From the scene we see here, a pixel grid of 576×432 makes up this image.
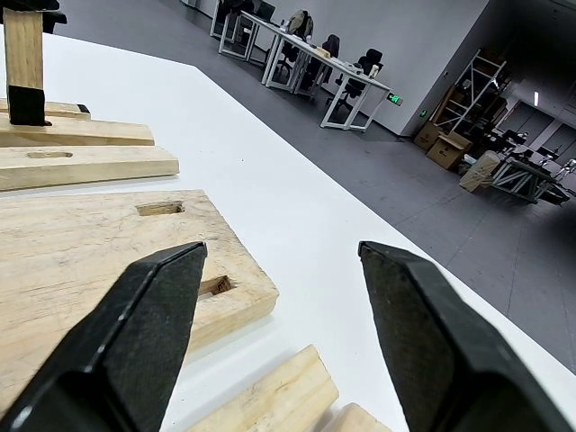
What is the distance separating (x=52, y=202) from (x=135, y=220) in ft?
0.176

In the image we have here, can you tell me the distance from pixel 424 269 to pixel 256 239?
231mm

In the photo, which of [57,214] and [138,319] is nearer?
[138,319]

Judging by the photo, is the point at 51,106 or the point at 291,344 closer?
the point at 291,344

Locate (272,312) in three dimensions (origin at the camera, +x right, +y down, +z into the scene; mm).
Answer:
(-11, 67, 229)

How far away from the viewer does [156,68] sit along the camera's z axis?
56.7 centimetres

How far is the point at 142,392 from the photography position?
62mm

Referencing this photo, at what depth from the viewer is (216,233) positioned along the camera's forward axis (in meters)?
0.233

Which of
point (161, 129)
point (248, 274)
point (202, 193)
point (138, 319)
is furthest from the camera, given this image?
point (161, 129)

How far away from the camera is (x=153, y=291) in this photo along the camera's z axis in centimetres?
6.7

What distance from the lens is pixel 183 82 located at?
0.567m

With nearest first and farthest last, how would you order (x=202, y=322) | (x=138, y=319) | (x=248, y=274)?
(x=138, y=319), (x=202, y=322), (x=248, y=274)

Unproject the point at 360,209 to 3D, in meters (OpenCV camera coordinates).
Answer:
(0.123, -0.039, 0.444)

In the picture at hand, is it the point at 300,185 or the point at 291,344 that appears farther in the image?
the point at 300,185

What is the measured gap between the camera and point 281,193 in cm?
38.6

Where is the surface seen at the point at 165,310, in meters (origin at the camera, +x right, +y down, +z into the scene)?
(-0.032, 0.020, 0.072)

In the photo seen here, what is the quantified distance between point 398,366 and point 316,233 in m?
0.272

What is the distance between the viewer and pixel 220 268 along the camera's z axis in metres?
0.206

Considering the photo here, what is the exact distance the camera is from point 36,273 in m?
0.153

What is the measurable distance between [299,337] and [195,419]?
0.093 meters

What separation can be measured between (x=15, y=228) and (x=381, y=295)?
214 mm

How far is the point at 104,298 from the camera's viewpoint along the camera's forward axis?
2.49 inches

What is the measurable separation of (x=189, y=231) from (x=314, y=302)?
129 millimetres
